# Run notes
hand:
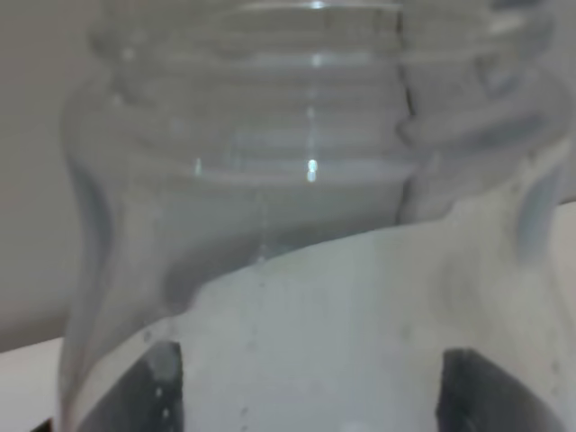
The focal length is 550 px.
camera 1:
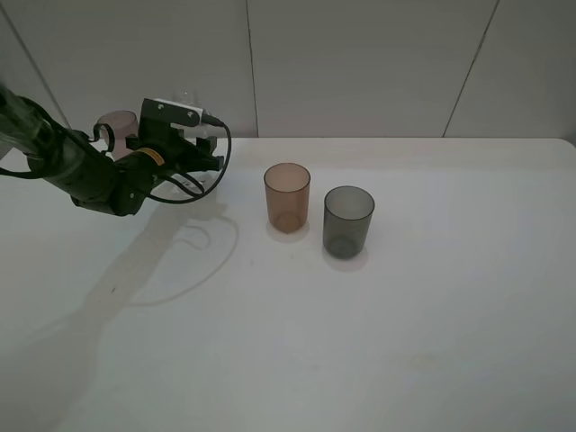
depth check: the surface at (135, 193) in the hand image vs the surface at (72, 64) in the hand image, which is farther surface at (135, 193) in the hand image
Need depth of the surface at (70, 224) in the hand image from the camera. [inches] 9.1
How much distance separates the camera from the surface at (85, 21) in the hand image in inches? 7.6
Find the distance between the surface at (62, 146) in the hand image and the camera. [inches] 8.5
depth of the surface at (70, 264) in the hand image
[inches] 9.3
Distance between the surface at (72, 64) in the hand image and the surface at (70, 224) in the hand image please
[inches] 2.7
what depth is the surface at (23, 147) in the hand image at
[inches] 8.4
